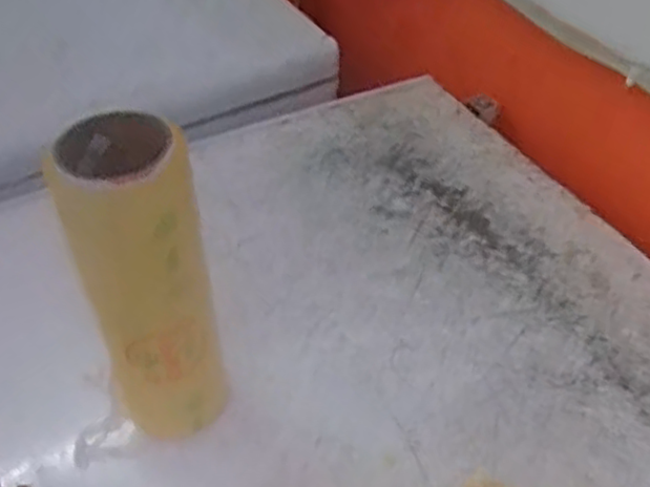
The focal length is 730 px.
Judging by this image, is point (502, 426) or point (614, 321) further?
point (614, 321)

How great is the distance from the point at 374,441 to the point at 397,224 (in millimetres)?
324

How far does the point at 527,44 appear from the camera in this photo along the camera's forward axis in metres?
1.213

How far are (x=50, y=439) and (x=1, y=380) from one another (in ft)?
0.416

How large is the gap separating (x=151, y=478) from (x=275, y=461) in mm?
115

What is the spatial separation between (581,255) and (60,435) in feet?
2.464

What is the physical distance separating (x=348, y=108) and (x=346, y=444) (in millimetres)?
616

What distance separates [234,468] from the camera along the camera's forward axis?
0.687 metres

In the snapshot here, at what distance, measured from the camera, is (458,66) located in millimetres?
1275

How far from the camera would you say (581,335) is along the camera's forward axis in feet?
2.677

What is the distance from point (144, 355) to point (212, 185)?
40.2 centimetres

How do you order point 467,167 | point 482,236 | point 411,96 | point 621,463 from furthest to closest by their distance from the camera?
point 411,96 → point 467,167 → point 482,236 → point 621,463

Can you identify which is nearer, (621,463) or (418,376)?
(621,463)

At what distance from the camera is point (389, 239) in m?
0.927

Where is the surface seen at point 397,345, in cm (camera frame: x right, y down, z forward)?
(7.9, 11.2, 80.2)

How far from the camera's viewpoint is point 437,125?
1.118 meters

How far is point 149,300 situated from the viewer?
0.580 meters

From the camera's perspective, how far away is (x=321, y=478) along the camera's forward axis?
2.281ft

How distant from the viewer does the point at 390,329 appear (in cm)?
82.4

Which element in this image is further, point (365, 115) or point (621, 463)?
point (365, 115)

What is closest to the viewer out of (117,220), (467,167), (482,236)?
(117,220)

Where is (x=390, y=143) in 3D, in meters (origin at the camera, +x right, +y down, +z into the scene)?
(0.097, -0.150, 1.092)

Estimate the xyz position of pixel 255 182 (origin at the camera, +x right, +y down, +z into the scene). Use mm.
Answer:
(-96, -85, 1012)
